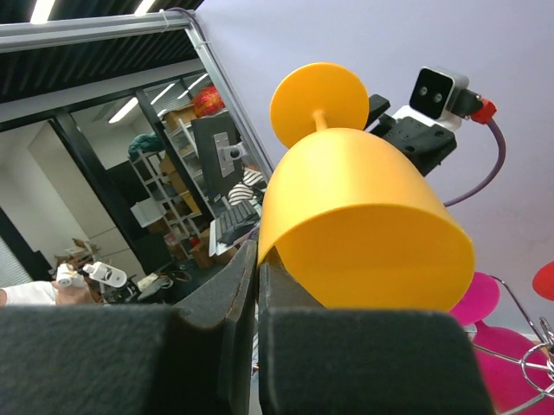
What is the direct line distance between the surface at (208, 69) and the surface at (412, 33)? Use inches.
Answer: The distance is about 19.5 in.
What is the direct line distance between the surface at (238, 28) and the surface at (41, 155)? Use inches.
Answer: The distance is about 164.1 in.
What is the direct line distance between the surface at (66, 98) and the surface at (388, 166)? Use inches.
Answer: The distance is about 177.0 in.
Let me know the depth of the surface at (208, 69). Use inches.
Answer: Close to 33.8 in.
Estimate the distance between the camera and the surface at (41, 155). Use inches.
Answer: Roughly 155.8 in from the viewpoint.
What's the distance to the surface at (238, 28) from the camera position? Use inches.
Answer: Maybe 30.6 in.
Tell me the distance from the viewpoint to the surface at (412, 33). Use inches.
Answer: The surface at (412, 33) sits about 23.2 in away.
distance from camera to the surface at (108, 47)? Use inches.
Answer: The surface at (108, 47) sits about 136.9 in away.
